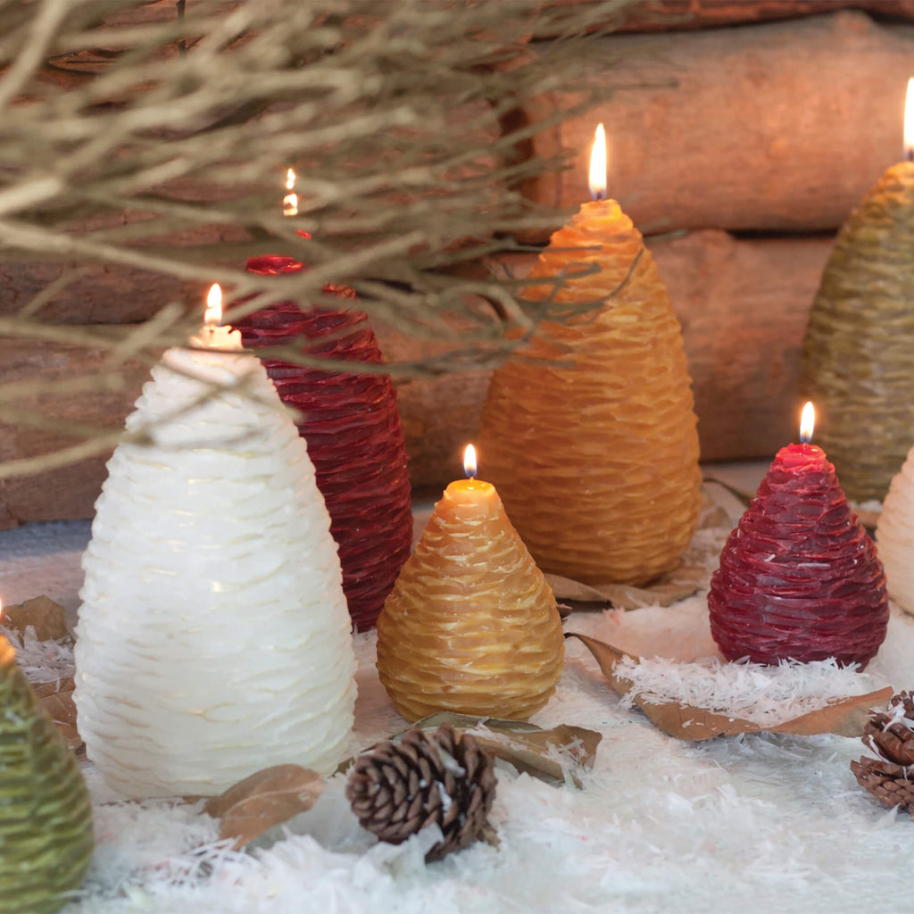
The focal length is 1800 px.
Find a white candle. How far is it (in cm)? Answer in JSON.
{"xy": [211, 589], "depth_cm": 51.8}
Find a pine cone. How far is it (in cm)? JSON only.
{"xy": [425, 790], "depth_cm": 50.9}
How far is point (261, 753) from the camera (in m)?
0.529
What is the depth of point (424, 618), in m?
0.577
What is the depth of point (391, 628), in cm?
58.6
